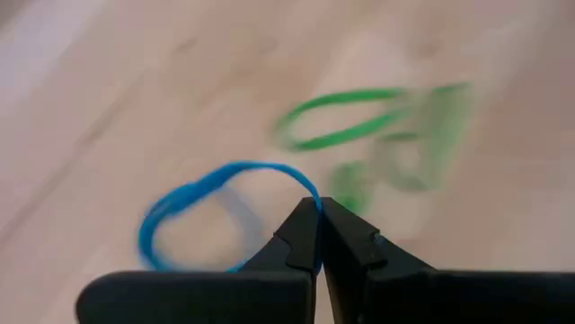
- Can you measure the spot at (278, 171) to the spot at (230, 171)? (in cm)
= 2.7
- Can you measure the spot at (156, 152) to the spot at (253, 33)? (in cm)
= 9.5
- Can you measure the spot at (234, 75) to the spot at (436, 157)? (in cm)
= 13.0
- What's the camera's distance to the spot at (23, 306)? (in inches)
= 6.0
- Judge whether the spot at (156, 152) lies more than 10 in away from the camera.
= no
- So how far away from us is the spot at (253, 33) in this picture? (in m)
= 0.184
